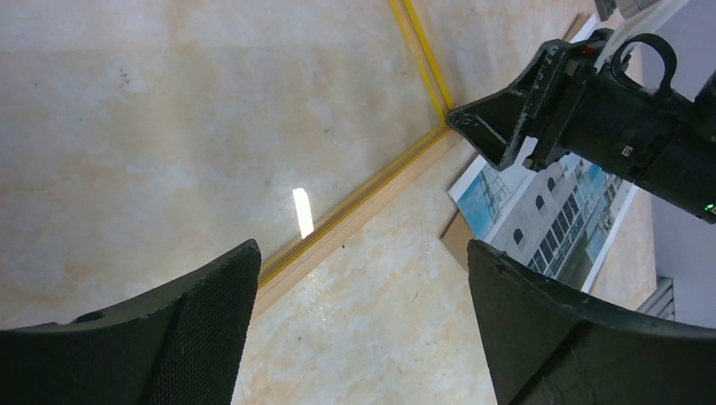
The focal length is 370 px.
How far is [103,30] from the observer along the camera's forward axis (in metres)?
0.208

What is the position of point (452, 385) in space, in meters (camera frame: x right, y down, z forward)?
(0.093, 0.193, 0.383)

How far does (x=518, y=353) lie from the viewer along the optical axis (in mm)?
100

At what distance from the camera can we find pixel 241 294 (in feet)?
0.410

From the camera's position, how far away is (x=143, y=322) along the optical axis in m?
0.071

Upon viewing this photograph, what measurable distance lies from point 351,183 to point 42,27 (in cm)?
21.2

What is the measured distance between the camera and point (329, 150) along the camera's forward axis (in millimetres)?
293

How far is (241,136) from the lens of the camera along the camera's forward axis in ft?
0.833

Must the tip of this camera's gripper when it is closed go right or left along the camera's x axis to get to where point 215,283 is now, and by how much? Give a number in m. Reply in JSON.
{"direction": "left", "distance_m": 0.042}

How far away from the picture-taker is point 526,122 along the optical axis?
10.70 inches

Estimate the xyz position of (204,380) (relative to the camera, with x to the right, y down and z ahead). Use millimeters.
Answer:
(-43, 48, 97)

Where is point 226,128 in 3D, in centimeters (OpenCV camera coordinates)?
(-9.4, -5.0, 24.8)

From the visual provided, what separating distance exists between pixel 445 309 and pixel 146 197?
28.7 centimetres

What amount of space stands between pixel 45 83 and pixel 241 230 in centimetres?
13.5

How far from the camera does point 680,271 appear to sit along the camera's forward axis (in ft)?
2.351

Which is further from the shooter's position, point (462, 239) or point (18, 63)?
point (462, 239)

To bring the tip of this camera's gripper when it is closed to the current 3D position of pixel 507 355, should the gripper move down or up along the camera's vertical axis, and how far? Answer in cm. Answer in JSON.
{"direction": "down", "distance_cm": 2.6}

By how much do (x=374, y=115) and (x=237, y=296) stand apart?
22.8cm

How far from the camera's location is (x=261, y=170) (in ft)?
0.861

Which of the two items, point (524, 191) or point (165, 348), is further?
point (524, 191)

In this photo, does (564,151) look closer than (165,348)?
No

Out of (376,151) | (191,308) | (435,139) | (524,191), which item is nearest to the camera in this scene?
(191,308)

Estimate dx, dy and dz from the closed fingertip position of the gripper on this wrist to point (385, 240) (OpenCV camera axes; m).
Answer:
(0.019, 0.015, 0.178)

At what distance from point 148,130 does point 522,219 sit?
392 mm

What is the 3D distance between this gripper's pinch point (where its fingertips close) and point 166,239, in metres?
0.149

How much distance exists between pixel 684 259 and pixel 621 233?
229mm

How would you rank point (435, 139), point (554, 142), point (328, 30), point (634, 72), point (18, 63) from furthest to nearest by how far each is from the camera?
1. point (634, 72)
2. point (435, 139)
3. point (328, 30)
4. point (554, 142)
5. point (18, 63)
